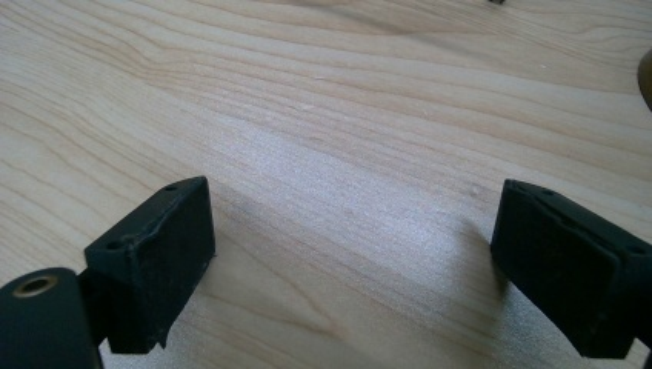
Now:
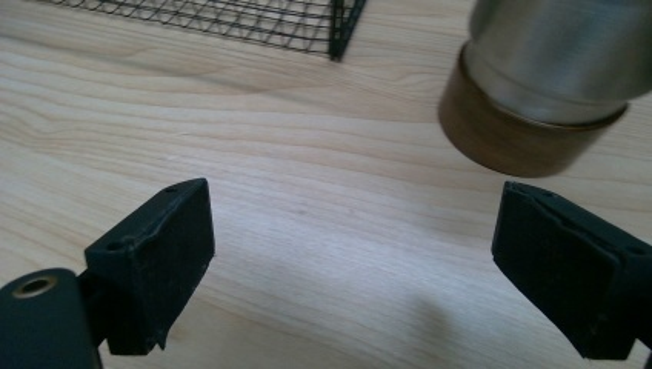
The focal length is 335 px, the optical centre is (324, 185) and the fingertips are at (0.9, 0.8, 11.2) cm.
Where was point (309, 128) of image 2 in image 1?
[472, 87]
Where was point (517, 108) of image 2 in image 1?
out of view
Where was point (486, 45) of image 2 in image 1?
out of view
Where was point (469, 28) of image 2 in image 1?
out of view
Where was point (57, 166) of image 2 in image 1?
[175, 105]
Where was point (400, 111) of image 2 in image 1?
[588, 75]
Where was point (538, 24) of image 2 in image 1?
out of view
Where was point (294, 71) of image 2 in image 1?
[444, 11]
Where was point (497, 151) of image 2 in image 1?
out of view
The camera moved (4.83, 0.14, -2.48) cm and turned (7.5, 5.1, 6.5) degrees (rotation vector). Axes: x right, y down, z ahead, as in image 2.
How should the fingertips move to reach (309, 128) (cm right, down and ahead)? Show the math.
In image 1: (472, 87)
Lens distortion: small
Without the rotation = (472, 87) rotated by (-7.5, -5.1, -6.5) degrees = (425, 122)
Disparity in x = 425 - 309 = 116 px
Pixels from centre = 425 - 324 = 101 px
Depth = (focal length * move right - pixels from centre * move ahead) / disparity = (335 * 4.83 - 101 * (-2.48)) / 116 = (1618.05 - (-250.48)) / 116 = 1868.53 / 116 = 16.1 cm
Right of the camera = (x - centre x) * depth / focal length = (309 - 324) * 16.1 / 335 = -0.7 cm
Down from the camera = (y - centre y) * depth / focal length = (128 - 185) * 16.1 / 335 = -2.7 cm
Offset = (right, down, depth) - fingertips = (-0.7, -2.7, 16.1) - (0.9, 0.8, 11.2) = (-1.6, -3.5, 4.9) cm
Between the fingers? no
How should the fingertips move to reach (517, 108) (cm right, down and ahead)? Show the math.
In image 1: out of view, so can't triangulate
Depth: about 12.5 cm
Right of the camera = (x - centre x) * depth / focal length = (517 - 324) * 12.5 / 335 = 7.2 cm
Down from the camera = (y - centre y) * depth / focal length = (108 - 185) * 12.5 / 335 = -2.9 cm
Offset = (right, down, depth) - fingertips = (7.2, -2.9, 12.5) - (0.9, 0.8, 11.2) = (6.3, -3.7, 1.3) cm
Between the fingers? no
